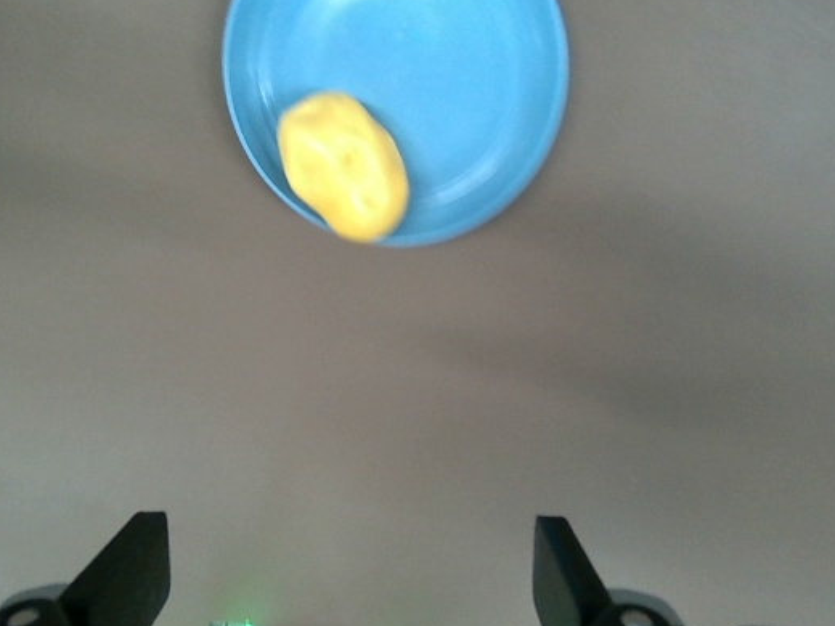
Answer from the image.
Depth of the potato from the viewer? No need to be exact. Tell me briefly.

About 352 millimetres.

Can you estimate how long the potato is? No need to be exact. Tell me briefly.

Somewhere around 91 millimetres.

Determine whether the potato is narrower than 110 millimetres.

yes

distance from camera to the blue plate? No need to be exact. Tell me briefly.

It's roughly 366 millimetres from the lens.

